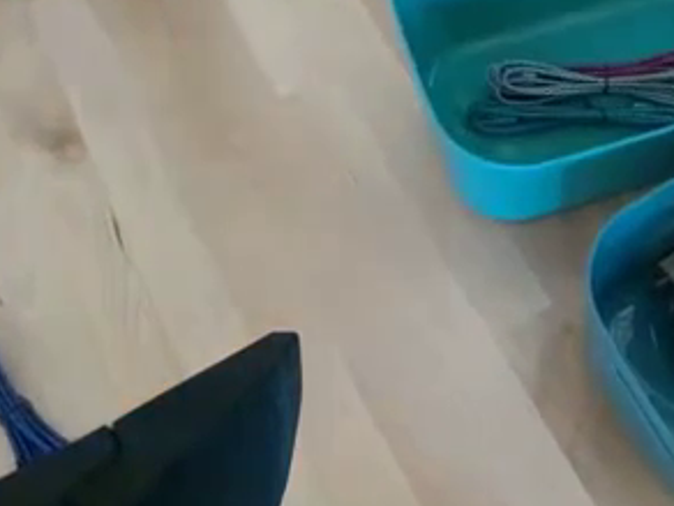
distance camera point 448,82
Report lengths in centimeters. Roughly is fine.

56

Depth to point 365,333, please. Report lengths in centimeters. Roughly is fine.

50

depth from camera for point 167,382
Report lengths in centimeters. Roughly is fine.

51

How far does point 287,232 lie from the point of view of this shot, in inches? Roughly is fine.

21

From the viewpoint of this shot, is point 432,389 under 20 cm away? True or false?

False.

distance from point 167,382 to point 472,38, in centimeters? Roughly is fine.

33

